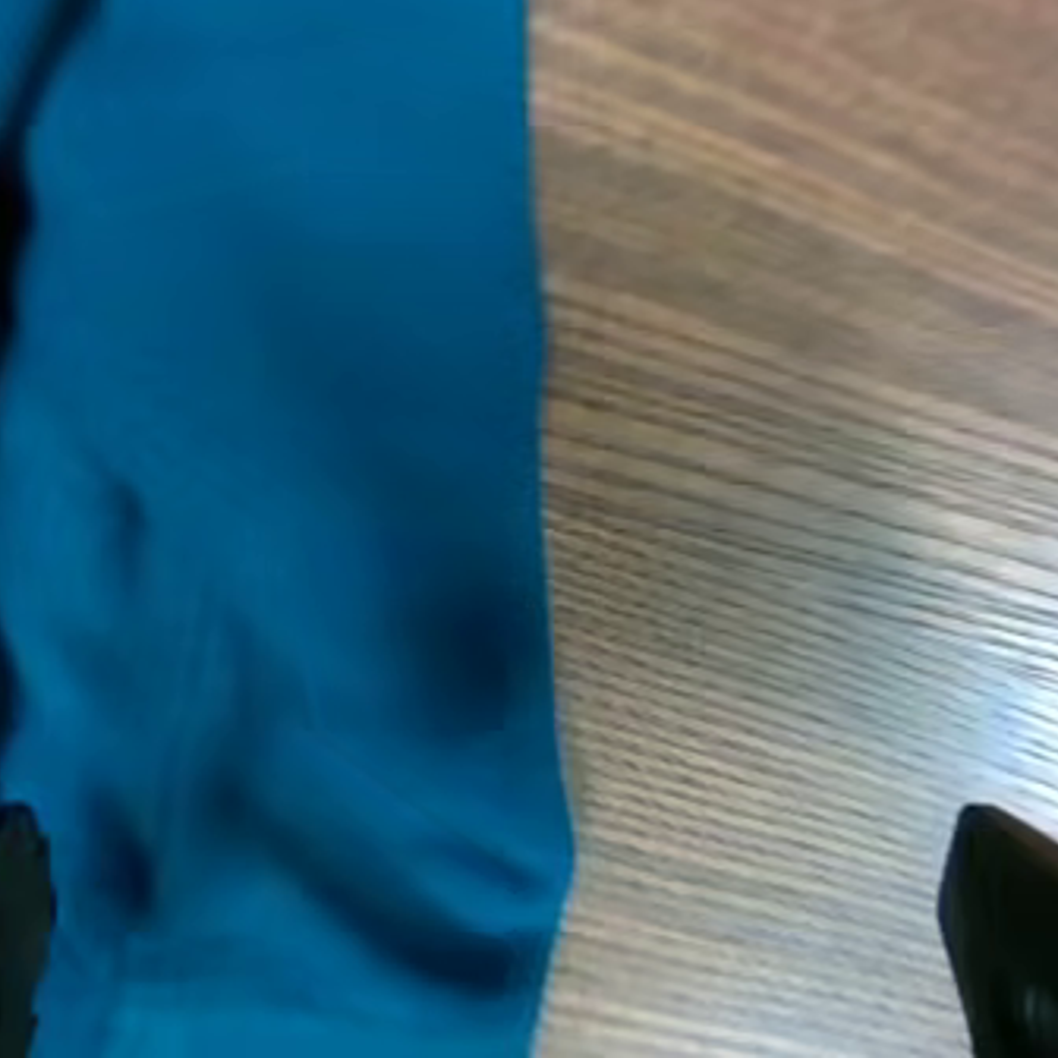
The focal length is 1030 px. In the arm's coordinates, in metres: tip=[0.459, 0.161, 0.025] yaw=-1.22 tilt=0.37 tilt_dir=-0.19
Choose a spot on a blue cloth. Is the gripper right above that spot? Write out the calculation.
Blue cloth: pixel (17, 275)
Spot straight below the gripper: (447, 726)
Error right in the image ≈ -0.047 m
Error up in the image ≈ 0.055 m
Image right, in the arm's axes = (cos(yaw), sin(yaw)) = (cos(-1.22), sin(-1.22)) = (0.344, -0.939)
Image up, in the arm's axes = (-sin(yaw), cos(yaw)) = (0.939, 0.344)
Move = error right × image right + error up × image up = -0.047 × (0.344, -0.939) + 0.055 × (0.939, 0.344) = (0.035, 0.063) m
Target = tip + move = (0.459, 0.161) + (0.035, 0.063) = (0.494, 0.224) m
Distance to move = √(0.035² + 0.063²) = 0.072 m
Lined up (within 0.02 m)? 0.072 ≥ 0.02, so no
